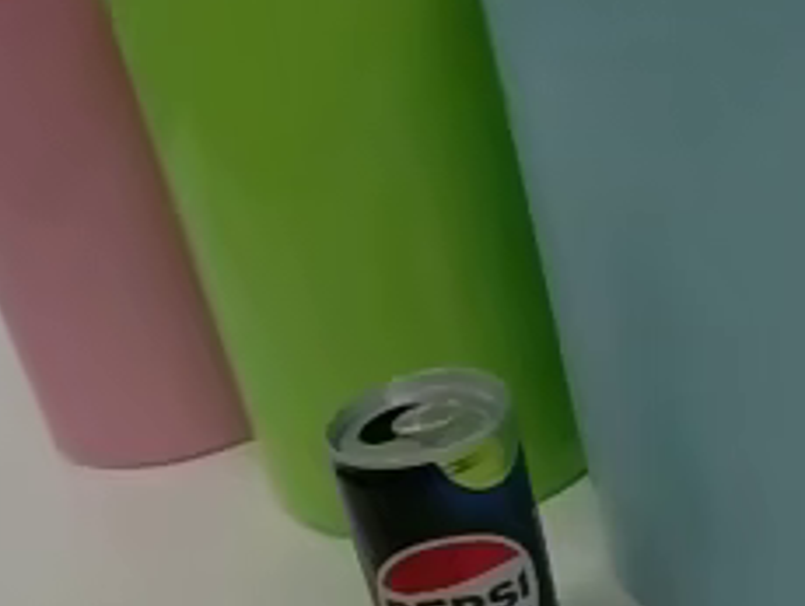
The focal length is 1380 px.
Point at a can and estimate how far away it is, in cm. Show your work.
Location: (435, 495)
Opposite edges: (370, 586), (543, 543)
Apparent size = √((543 - 370)² + (586 - 543)²) = 178 px
Physical size ≈ 4.9 cm
Distance = focal length · physical size / apparent size = 1380 · 4.9 / 178 = 38.0 cm
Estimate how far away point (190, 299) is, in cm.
59.5
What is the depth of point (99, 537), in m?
0.589
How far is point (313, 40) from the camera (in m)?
0.431
